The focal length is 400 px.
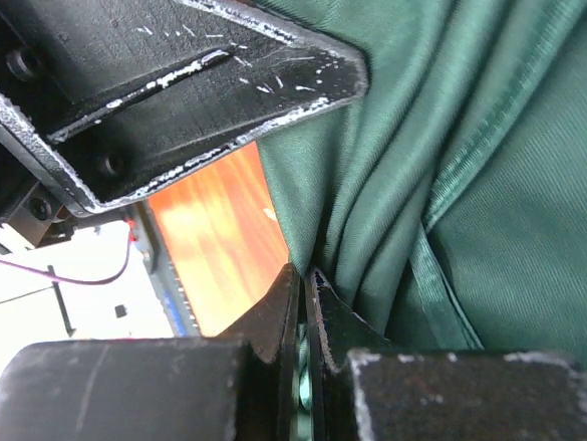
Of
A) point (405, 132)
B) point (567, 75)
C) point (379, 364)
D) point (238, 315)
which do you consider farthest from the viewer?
point (238, 315)

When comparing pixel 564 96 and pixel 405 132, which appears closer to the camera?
pixel 564 96

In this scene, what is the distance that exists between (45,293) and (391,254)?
261.2 cm

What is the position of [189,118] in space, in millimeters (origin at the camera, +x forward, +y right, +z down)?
(107, -28, -28)

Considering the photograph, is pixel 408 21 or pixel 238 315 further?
pixel 238 315

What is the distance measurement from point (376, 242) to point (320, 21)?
0.061 metres

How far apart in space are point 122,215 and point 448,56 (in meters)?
0.444

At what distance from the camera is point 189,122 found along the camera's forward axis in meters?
0.108

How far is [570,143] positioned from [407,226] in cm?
4.4

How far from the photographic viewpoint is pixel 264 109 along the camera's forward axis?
4.19 inches

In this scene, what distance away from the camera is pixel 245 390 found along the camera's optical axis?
37mm

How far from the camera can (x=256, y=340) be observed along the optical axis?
7.8 cm

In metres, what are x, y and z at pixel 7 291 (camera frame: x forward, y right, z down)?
(2.231, -1.593, 0.397)

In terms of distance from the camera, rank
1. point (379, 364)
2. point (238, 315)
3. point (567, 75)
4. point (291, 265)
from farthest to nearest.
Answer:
1. point (238, 315)
2. point (291, 265)
3. point (567, 75)
4. point (379, 364)

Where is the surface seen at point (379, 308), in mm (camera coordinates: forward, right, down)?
(123, 27, 28)

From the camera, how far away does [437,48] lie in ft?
0.299

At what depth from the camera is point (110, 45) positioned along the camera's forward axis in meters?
0.094

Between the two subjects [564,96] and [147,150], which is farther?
[147,150]

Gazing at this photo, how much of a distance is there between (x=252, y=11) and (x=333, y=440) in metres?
0.087

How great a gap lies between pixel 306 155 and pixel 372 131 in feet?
0.069

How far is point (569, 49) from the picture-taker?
71mm

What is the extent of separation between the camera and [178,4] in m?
0.088

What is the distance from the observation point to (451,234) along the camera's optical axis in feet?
0.345
